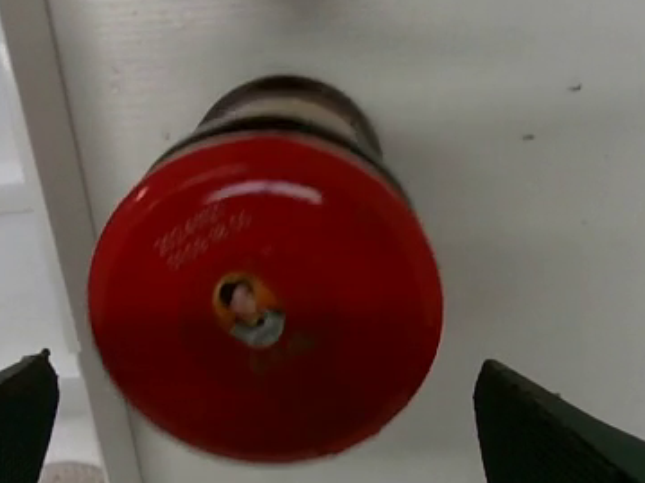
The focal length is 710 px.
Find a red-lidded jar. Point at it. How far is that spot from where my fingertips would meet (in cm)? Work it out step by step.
Where the fingertips would meet: pixel (263, 372), depth ≈ 14.9 cm
Red-lidded jar: pixel (266, 302), depth ≈ 12.8 cm
Forward = object depth - fingertip depth = 12.8 - 14.9 = -2.1 cm
Right of the fingertips ≈ 0.2 cm
Down from the fingertips ≈ -1.5 cm
Straight-line distance = sqrt(forward^2 + right^2 + down^2) = sqrt((-2.1)^2 + 0.2^2 + (-1.5)^2) = 2.6 cm
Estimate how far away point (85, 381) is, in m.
0.245
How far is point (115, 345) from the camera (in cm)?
13.2
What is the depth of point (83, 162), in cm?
25.4
